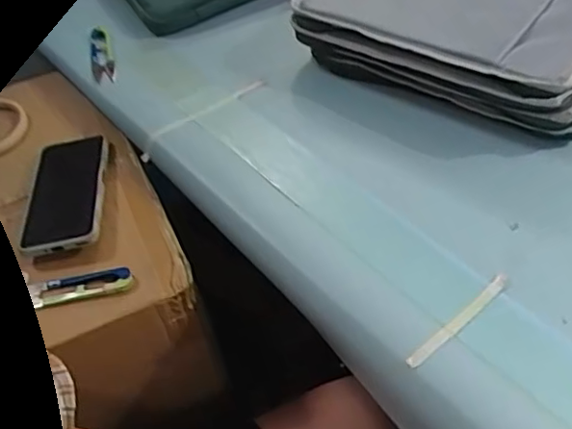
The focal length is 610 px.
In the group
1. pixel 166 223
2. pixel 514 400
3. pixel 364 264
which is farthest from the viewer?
pixel 166 223

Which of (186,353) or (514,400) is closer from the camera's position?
(514,400)

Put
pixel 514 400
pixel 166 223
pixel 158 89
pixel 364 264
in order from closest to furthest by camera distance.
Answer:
pixel 514 400 < pixel 364 264 < pixel 166 223 < pixel 158 89

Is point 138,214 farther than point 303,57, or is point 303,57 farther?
point 303,57

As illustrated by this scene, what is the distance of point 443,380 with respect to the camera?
438 mm

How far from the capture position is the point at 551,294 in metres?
0.475

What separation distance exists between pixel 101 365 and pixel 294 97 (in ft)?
1.042

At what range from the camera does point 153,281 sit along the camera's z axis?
0.526m

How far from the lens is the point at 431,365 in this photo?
0.445 metres

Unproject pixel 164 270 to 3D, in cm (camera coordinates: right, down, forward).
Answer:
(-10.7, 4.9, 53.4)

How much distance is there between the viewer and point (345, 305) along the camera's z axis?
1.574ft

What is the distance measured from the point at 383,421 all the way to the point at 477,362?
20.3cm

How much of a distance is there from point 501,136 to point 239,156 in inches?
9.85

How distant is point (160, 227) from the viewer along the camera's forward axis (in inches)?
22.21

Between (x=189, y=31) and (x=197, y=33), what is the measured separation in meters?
0.010

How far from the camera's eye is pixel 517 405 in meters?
0.420

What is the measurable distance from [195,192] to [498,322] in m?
0.287

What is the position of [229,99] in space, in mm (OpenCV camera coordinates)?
(-58, -119, 630)

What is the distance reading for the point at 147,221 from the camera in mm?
568

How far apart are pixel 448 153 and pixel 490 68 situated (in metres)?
0.085

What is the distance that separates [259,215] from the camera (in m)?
0.533

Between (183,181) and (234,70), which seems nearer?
(183,181)

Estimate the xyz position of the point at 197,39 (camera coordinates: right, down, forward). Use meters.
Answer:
(-0.099, -0.196, 0.682)
